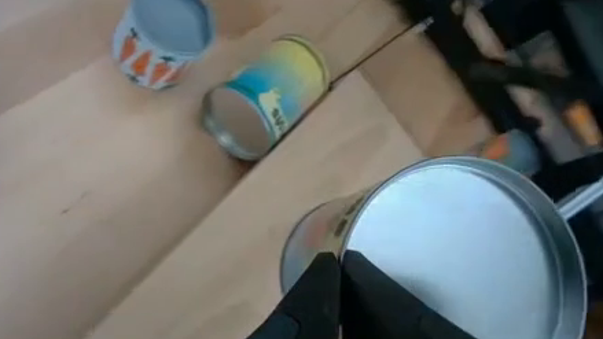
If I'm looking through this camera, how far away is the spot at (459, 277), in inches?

4.9 in

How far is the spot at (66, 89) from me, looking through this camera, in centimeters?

32.2 cm

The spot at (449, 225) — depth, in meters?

0.125 m

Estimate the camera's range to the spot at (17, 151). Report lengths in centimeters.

29.0 cm

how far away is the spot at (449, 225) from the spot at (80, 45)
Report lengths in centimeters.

31.9 cm

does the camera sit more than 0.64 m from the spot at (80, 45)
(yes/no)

No

